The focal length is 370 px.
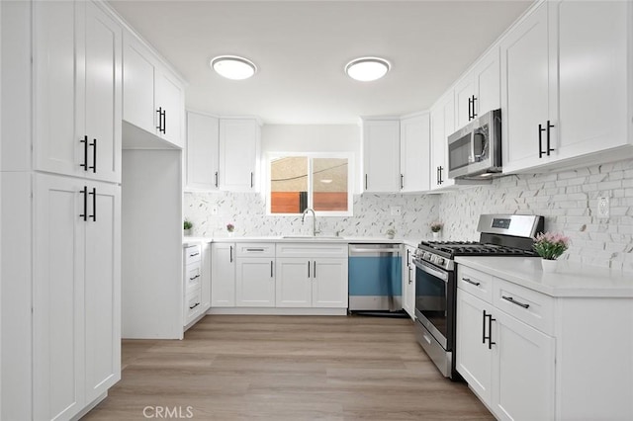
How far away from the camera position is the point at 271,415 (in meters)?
2.14

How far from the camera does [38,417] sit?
1.68 m

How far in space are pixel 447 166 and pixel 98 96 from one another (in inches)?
116

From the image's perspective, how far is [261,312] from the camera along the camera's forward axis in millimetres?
4285

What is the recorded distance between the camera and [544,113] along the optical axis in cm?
202

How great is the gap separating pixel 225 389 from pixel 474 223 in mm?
2737

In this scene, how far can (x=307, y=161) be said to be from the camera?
496cm

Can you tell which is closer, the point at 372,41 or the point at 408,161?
the point at 372,41

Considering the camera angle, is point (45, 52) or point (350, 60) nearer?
point (45, 52)

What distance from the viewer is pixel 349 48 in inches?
105

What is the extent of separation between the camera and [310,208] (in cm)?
494

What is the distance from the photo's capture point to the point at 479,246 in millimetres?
2928

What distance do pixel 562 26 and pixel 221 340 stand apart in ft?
11.2

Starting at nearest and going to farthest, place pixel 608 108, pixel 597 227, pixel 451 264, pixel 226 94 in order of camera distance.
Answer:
pixel 608 108 → pixel 597 227 → pixel 451 264 → pixel 226 94

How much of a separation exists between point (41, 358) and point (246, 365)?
1458 millimetres

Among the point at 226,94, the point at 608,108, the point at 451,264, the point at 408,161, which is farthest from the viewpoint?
the point at 408,161

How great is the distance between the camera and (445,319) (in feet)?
8.45

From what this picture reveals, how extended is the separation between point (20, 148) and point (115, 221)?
739mm

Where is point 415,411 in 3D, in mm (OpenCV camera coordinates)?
(591, 1196, 2170)

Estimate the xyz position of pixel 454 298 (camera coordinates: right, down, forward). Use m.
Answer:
(0.95, 0.61, 2.53)

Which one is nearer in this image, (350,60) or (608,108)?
(608,108)

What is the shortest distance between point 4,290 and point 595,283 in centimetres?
262

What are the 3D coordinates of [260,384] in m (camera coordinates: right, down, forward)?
(-0.38, 1.20, 2.51)
